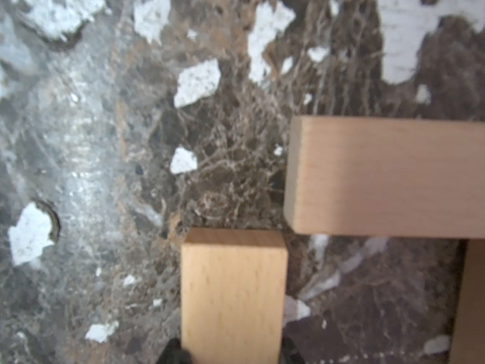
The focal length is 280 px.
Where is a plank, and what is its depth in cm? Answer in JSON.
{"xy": [235, 263], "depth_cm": 7.6}
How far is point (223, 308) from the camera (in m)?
0.079
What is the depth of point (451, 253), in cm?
9.3
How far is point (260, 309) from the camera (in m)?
0.079
